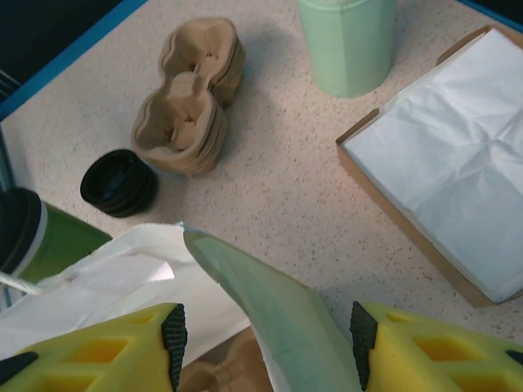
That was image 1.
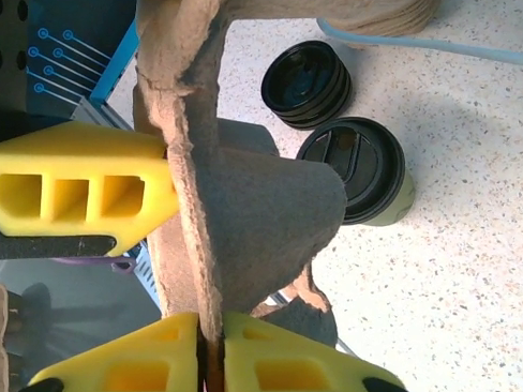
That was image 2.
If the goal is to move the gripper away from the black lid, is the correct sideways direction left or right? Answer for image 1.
Right
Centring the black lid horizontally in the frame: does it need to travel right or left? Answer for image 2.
Left
